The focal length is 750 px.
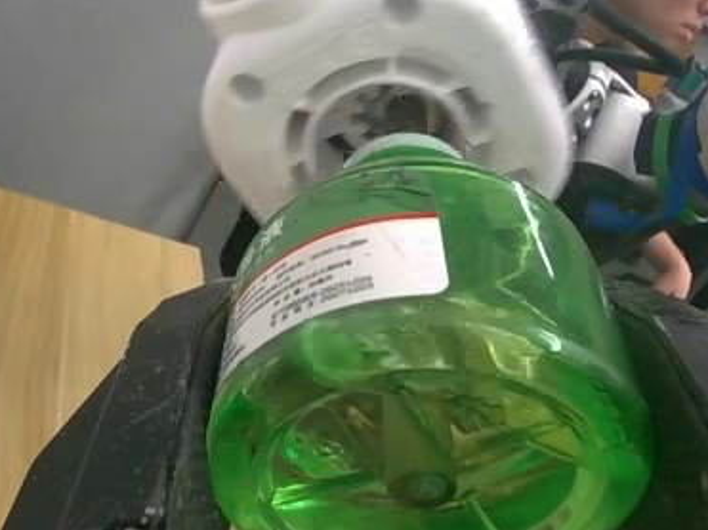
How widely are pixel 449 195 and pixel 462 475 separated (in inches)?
1.10

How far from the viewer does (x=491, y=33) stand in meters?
0.109

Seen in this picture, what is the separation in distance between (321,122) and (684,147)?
279mm

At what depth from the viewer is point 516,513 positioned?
78 millimetres

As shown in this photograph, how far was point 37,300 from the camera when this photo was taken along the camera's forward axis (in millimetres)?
454

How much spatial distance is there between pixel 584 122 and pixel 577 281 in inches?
12.41

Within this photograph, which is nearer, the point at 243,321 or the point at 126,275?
the point at 243,321

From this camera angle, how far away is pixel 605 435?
2.71 inches

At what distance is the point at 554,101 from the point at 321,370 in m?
0.074

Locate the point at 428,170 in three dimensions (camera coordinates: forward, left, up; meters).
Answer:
(0.083, -0.008, 0.010)

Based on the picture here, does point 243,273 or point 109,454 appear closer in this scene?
point 109,454

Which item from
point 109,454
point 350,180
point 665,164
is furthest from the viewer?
point 665,164

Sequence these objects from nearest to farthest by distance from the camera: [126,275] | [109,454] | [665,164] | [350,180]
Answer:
[109,454] → [350,180] → [665,164] → [126,275]

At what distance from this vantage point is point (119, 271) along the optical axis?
51.8 centimetres

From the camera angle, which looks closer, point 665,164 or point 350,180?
point 350,180

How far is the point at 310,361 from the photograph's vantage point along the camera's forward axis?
66mm

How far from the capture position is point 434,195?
7.7cm

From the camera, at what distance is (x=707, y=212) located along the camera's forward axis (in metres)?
0.359

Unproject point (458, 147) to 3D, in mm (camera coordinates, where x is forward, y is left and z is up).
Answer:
(125, -17, 19)

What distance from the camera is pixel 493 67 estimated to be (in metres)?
0.112

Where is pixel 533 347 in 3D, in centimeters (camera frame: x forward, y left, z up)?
(6.4, -1.5, -0.7)
